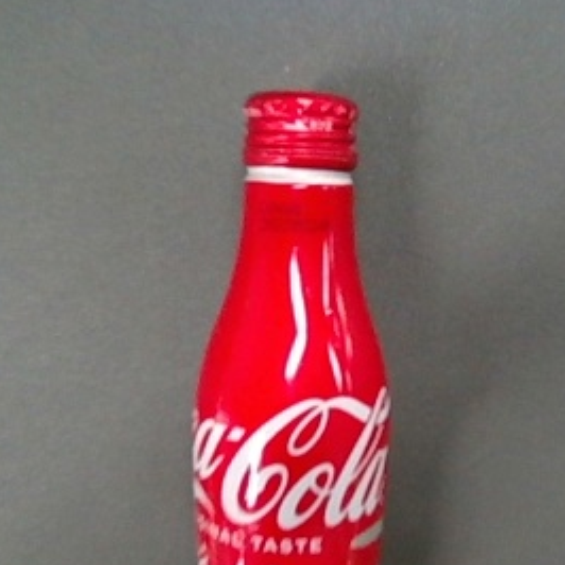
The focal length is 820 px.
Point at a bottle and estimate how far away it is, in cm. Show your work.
Location: (294, 398)
Edge pixels: (194, 450), (387, 450)
Span in the image = 387 − 194 = 193 px
True span ≈ 4.8 cm
Depth = focal length × true span ÷ span in the image = 820 × 4.8 ÷ 193 = 20.4 cm
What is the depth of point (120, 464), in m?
0.25
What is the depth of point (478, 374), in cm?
24.5
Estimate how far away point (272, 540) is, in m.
0.20
